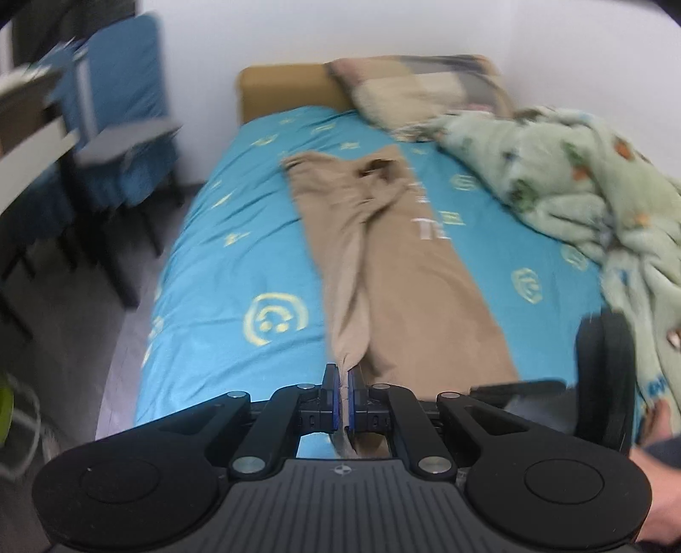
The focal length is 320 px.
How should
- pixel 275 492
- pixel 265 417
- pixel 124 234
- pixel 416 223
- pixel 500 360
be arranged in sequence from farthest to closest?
pixel 124 234 > pixel 416 223 > pixel 500 360 > pixel 265 417 > pixel 275 492

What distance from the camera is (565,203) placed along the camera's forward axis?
503mm

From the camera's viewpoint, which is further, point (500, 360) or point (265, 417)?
point (500, 360)

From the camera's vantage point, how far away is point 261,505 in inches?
1.87

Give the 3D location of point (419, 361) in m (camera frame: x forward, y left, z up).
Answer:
(0.332, -0.083, -0.070)

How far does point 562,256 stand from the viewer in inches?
20.18

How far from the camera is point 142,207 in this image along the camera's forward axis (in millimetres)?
914

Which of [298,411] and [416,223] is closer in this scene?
[298,411]

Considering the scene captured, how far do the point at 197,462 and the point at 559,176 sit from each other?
2.256ft

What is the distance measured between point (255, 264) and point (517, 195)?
1.707ft

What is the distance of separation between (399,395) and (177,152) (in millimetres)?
1409

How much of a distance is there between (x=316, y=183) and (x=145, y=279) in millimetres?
794

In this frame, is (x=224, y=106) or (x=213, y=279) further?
(x=224, y=106)

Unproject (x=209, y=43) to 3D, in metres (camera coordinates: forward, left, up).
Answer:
(0.838, 0.515, 0.975)

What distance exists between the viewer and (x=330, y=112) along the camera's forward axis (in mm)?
939

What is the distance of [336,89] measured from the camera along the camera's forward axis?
0.942 meters

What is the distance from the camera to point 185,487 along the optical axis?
0.159ft

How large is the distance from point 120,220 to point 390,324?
4.718 ft

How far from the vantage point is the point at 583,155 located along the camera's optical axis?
0.444 m

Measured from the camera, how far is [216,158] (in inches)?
47.63

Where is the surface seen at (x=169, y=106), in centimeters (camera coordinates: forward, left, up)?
(100.1, 72.7, 79.6)

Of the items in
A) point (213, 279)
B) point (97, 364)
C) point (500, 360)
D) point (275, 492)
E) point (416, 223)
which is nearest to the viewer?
point (275, 492)

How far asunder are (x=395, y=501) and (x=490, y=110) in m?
1.261
